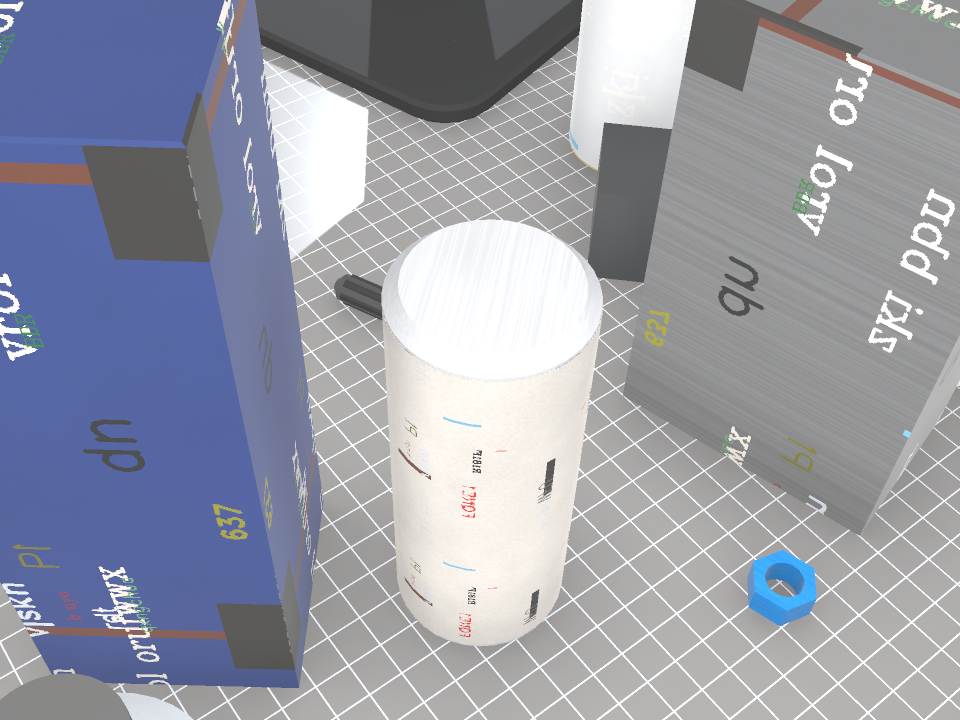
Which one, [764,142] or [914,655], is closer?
[764,142]

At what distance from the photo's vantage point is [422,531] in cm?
31.3

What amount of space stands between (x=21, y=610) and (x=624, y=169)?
26.4cm

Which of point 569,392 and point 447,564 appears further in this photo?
point 447,564

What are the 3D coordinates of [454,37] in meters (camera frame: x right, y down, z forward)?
(-0.012, -0.158, 0.559)

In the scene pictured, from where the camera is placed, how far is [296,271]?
46.3 centimetres

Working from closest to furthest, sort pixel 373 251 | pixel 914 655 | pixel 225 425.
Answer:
pixel 225 425, pixel 914 655, pixel 373 251

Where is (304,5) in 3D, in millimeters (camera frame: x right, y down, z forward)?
(-88, -179, 575)

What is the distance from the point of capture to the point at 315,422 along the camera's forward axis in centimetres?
41.1

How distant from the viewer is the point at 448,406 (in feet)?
0.873

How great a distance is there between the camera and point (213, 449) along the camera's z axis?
0.254 meters

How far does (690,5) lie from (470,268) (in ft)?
0.718

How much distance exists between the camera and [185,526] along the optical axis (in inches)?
10.94

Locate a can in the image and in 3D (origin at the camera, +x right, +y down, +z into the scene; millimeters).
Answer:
(486, 421), at (2, 14, 267)

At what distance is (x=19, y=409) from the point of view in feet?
0.803

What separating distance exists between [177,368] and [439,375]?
5.9 centimetres

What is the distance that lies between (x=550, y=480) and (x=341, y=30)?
340mm

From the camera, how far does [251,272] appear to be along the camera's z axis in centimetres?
25.1
